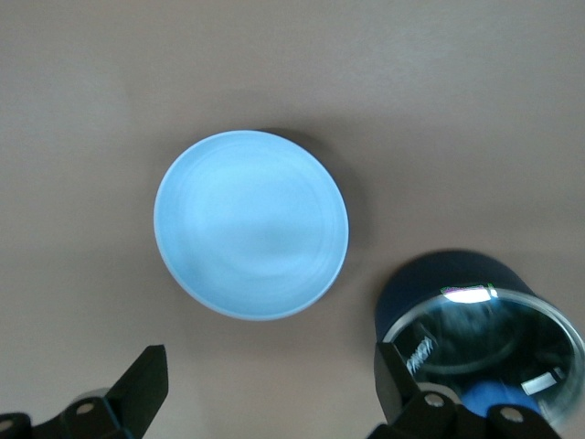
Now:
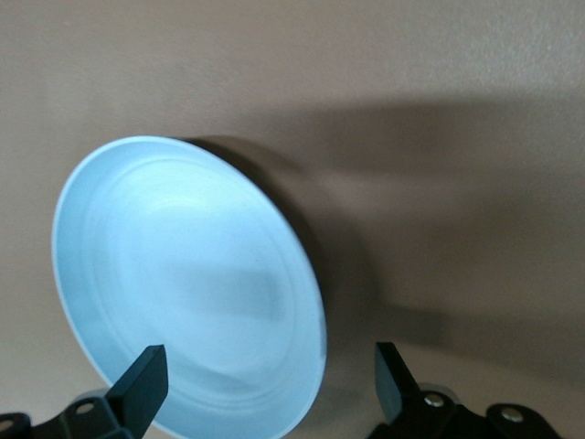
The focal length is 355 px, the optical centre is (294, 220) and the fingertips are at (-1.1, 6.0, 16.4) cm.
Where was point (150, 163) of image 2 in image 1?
[224, 150]
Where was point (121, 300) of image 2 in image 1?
[204, 249]
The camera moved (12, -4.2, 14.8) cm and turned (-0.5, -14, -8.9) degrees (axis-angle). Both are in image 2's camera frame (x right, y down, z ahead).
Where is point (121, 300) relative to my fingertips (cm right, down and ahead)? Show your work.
In image 1: (204, 249)
Lens distortion: small
Corrected for the turn = (204, 249) rotated by (0.5, 14, 8.9) degrees = (289, 238)
Parallax in x = 289 - 121 = 168 px
Pixels from centre = 289 - 294 = -5 px
Depth = (focal length * move right - pixels from centre * move ahead) / parallax = (355 * 12 - (-5) * 14.8) / 168 = (4260 - (-74)) / 168 = 4334 / 168 = 25.8 cm
Right of the camera = (x - centre x) * depth / focal length = (121 - 294) * 25.8 / 355 = -12.6 cm
Down from the camera = (y - centre y) * depth / focal length = (300 - 220) * 25.8 / 355 = 5.8 cm
Offset = (right, down, depth) - fingertips = (-12.6, 5.8, 25.8) - (-1.1, 6.0, 16.4) = (-11.5, -0.2, 9.4) cm
Between the fingers? no
